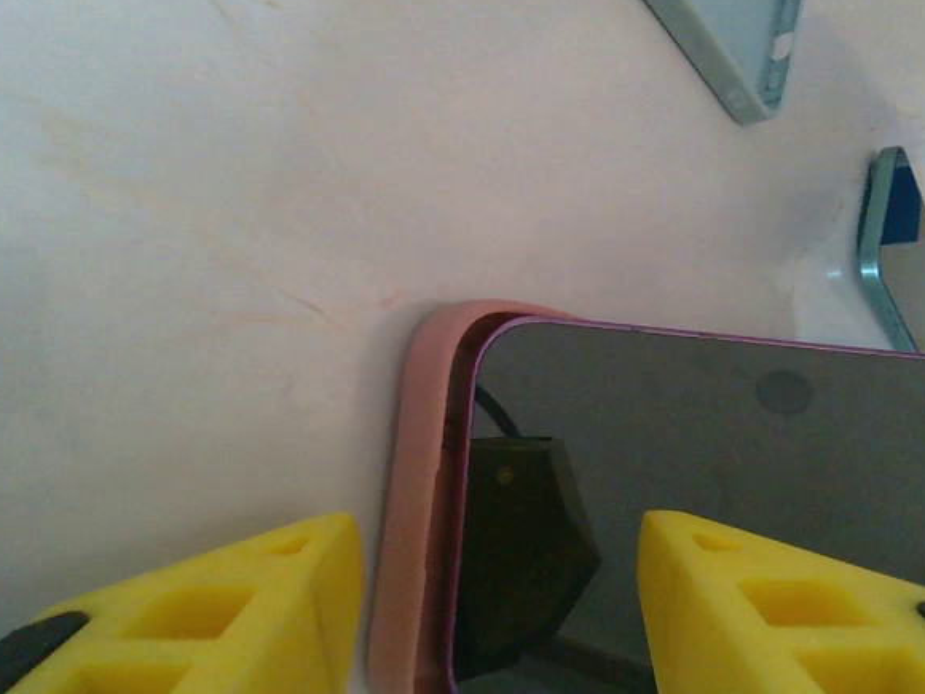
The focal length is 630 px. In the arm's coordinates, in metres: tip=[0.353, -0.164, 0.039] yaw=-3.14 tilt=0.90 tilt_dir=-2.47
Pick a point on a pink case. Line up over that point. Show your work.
Pink case: at (415, 578)
Spot straight below the gripper: (457, 530)
Error right in the image ≈ -0.005 m
Error up in the image ≈ -0.007 m
Image right, in the arm's axes = (cos(yaw), sin(yaw)) = (cos(-3.14), sin(-3.14)) = (-1.000, -0.002)
Image up, in the arm's axes = (-sin(yaw), cos(yaw)) = (0.002, -1.000)
Move = error right · image right + error up · image up = -0.005 · (-1.000, -0.002) + (-0.007) · (0.002, -1.000) = (0.005, 0.007) m
New position = tip + move = (0.353, -0.164) + (0.005, 0.007) = (0.358, -0.157) m
Distance to move = √(0.005² + 0.007²) = 0.009 m
Lined up before the move (within 0.02 m)? 0.009 < 0.02, so yes
